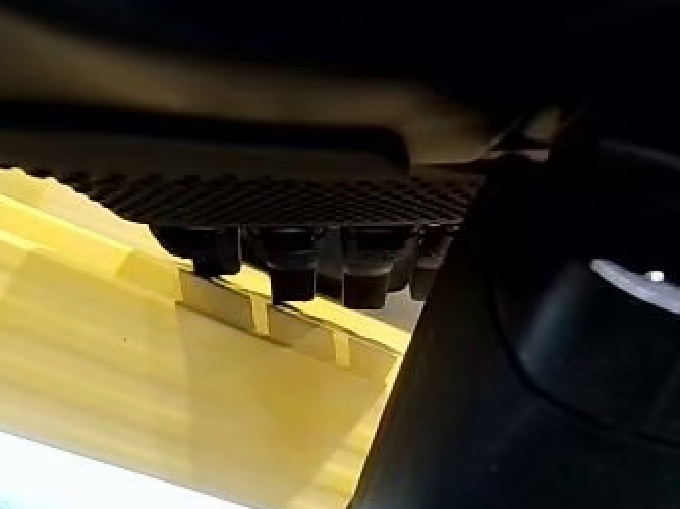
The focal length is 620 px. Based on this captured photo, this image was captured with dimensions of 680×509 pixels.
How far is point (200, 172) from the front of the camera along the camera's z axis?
7.0cm

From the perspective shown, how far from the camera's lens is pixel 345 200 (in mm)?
75

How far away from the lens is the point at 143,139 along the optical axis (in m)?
0.064

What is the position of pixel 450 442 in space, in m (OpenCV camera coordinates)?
(0.012, 0.021, 0.066)

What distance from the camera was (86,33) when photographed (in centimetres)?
5.6

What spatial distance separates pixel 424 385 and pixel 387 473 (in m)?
0.013

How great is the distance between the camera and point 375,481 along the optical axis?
78 millimetres

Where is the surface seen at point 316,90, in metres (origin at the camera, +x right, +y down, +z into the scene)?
(-0.002, -0.015, 0.059)

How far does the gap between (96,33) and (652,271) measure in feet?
0.176

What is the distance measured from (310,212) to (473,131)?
24mm

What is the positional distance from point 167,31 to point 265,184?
0.021 meters

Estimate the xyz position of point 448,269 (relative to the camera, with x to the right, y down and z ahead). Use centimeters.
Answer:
(1.2, 0.2, 7.0)

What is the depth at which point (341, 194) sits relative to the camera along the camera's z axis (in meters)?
0.073

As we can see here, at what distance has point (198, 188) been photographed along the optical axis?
75 millimetres

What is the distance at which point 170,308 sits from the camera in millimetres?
129

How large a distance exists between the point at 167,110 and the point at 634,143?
0.143 feet

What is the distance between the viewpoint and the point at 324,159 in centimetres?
6.6
